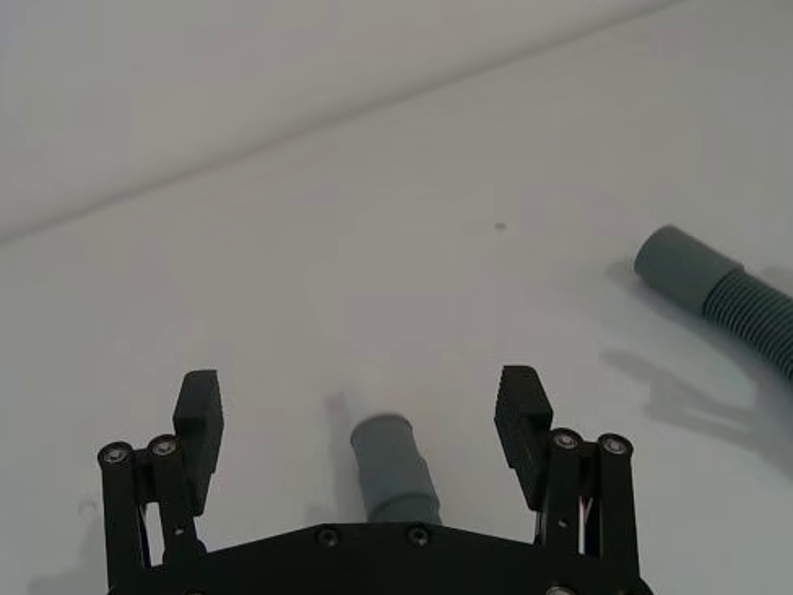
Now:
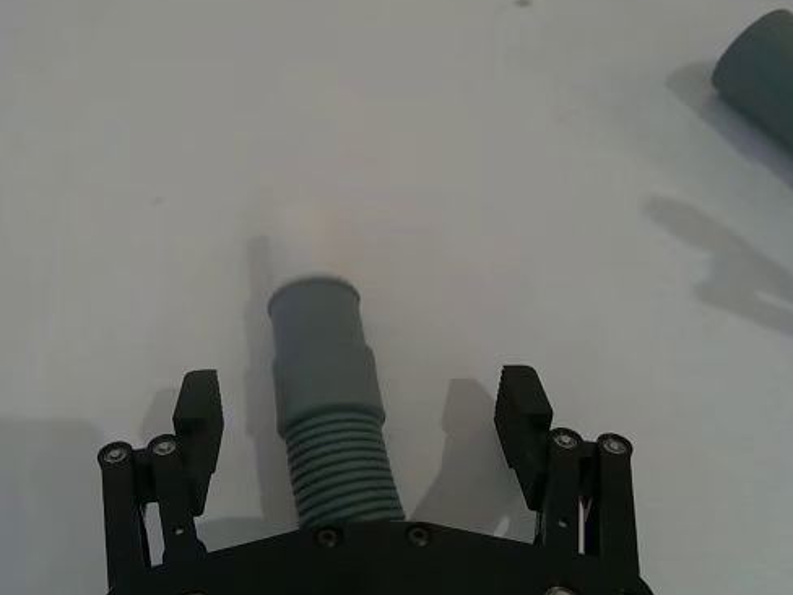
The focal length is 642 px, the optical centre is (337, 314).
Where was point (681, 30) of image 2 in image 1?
[611, 236]
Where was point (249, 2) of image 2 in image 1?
[307, 237]
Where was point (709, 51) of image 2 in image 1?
[632, 249]
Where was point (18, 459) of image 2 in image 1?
hidden
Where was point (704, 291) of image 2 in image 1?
[650, 411]
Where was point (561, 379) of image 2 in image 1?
hidden
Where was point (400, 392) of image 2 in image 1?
[445, 493]
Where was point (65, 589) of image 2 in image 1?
out of view
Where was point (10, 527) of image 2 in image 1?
out of view
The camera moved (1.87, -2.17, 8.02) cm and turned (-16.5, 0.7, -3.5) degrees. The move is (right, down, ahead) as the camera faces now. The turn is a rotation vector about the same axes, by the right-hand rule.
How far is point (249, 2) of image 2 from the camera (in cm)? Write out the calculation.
Same point in image 1: (307, 237)
Lens distortion: small
With the camera's turn undone = (307, 237) rotated by (16.5, -0.7, 3.5) degrees = (307, 35)
Disparity in x = 307 − 249 = 58 px
Pixels from centre = 307 − 337 = -30 px
Depth = (focal length × move right − pixels from centre × move ahead) ÷ disparity = (642 × 1.87 − (-30) × 8.02) ÷ 58 = (1200.54 − (-240.6)) ÷ 58 = 1441.14 ÷ 58 = 24.8 cm
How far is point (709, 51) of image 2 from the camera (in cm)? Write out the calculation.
Same point in image 1: (632, 249)
Lens distortion: small
With the camera's turn undone = (632, 249) rotated by (16.5, -0.7, 3.5) degrees = (652, 72)
Disparity in x = 652 − 709 = -57 px
Pixels from centre = 652 − 337 = 315 px
Depth = (focal length × move right − pixels from centre × move ahead) ÷ disparity = (642 × 1.87 − 315 × 8.02) ÷ (-57) = (1200.54 − 2526.3) ÷ (-57) = -1325.76 ÷ (-57) = 23.3 cm
